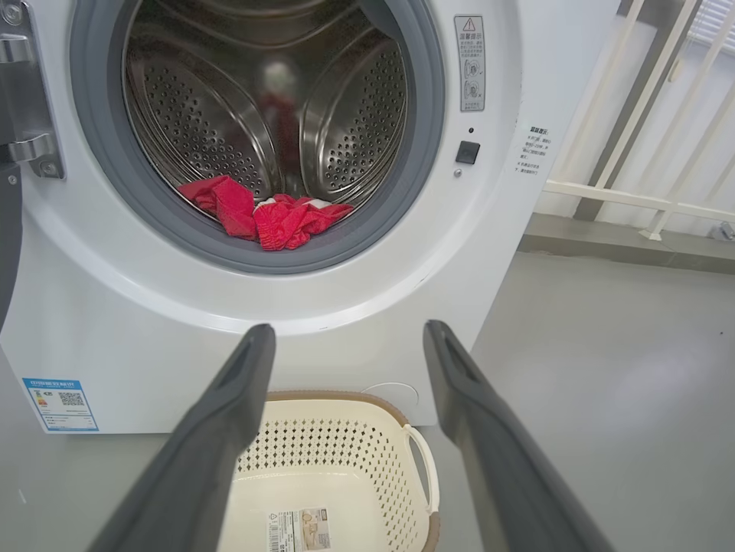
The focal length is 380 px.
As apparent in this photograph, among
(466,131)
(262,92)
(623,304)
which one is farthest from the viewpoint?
(623,304)

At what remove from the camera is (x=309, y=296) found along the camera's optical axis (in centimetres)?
45.4

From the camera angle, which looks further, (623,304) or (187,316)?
(623,304)

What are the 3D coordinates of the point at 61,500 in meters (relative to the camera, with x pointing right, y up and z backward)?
(-0.367, -0.268, -0.410)

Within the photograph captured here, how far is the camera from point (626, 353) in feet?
3.291

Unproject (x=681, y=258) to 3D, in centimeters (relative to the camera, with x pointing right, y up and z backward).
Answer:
(125.9, 7.0, -147.6)

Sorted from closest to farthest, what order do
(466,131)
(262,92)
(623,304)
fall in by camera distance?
(466,131) → (262,92) → (623,304)

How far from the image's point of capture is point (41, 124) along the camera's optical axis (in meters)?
0.298

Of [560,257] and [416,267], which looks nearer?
[416,267]

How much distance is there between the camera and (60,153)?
318mm

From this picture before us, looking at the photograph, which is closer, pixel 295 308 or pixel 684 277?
pixel 295 308

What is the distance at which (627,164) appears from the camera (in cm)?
140.1

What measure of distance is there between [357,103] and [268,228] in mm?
326

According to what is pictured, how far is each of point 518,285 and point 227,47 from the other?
101.4cm

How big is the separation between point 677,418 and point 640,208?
3.188ft

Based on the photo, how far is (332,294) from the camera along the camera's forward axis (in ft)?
1.498

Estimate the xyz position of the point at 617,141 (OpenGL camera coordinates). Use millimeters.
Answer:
(885, 476, -1326)

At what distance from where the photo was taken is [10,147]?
10.79 inches

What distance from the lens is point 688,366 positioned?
100.4cm

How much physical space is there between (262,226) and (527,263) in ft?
3.659

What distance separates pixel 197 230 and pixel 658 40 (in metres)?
1.548

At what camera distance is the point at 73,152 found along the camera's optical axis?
32.2cm

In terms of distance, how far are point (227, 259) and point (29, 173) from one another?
0.190 m
